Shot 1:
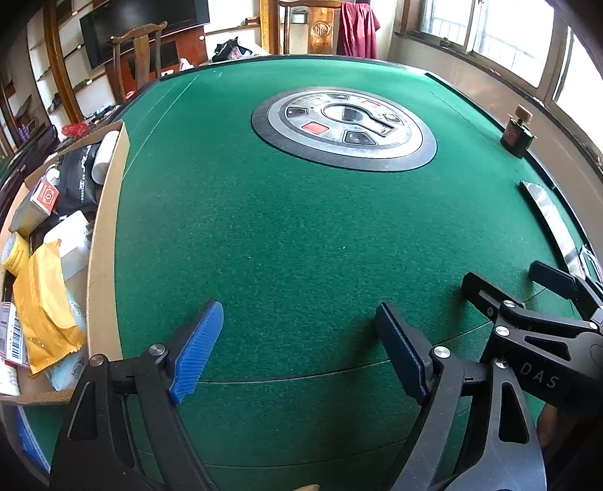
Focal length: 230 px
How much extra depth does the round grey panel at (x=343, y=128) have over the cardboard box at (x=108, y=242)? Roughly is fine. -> About 10cm.
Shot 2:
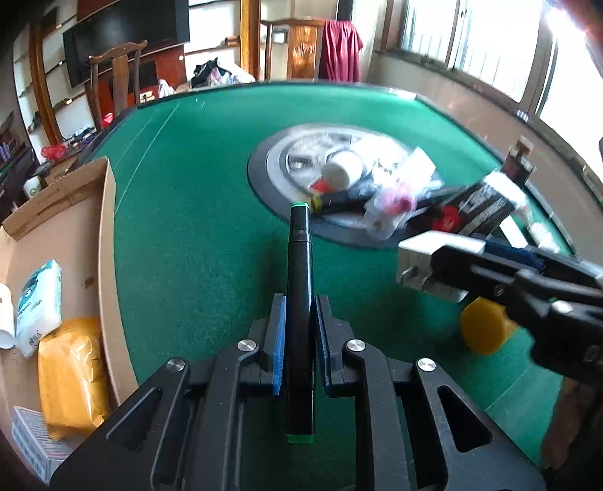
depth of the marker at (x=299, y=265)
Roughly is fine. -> About 13cm.
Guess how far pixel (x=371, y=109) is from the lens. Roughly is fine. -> About 39cm.
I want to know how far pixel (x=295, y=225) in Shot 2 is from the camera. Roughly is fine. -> About 15cm.
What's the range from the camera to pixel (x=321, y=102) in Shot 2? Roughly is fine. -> About 38cm.
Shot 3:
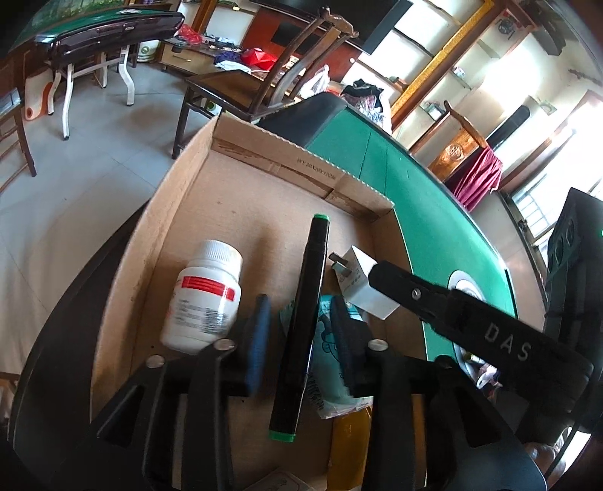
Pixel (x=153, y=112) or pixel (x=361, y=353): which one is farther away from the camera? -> Pixel (x=153, y=112).
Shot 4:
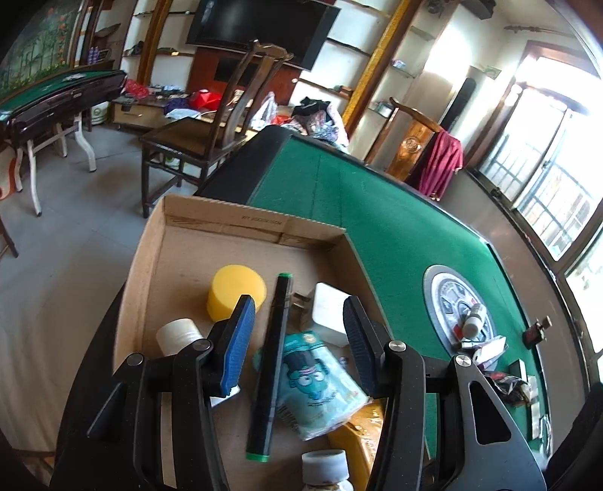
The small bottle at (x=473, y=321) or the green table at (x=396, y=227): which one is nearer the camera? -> The small bottle.
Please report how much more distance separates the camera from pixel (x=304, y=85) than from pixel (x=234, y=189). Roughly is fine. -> About 143cm.
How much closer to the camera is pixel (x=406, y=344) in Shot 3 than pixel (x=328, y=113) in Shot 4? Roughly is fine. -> 138cm.
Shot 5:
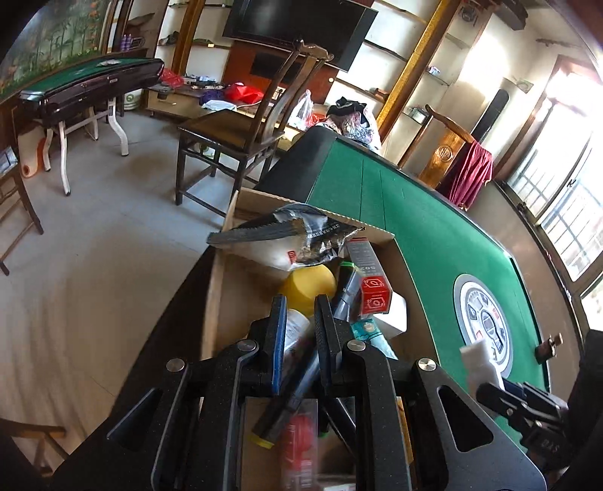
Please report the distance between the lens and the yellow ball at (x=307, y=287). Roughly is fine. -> About 17cm.
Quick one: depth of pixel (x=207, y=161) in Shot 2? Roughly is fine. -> About 23cm.
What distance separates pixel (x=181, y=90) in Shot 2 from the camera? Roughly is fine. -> About 140cm.
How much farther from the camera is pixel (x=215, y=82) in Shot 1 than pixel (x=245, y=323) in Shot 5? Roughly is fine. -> 18cm.
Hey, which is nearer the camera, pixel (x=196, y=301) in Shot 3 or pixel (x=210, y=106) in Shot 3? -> Pixel (x=196, y=301) in Shot 3.
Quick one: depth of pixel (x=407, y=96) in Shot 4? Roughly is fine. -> About 153cm.
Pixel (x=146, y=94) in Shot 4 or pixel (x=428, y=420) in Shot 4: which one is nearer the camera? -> Pixel (x=428, y=420) in Shot 4.
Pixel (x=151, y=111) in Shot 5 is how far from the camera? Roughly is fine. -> About 182cm.
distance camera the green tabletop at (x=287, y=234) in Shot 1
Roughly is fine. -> About 15cm.
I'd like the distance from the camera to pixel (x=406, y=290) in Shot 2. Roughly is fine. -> About 15cm.
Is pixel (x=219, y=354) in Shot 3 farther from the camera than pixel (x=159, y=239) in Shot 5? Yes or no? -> No.
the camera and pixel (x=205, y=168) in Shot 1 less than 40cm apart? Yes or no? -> Yes.
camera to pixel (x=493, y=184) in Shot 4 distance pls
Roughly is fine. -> About 136cm.
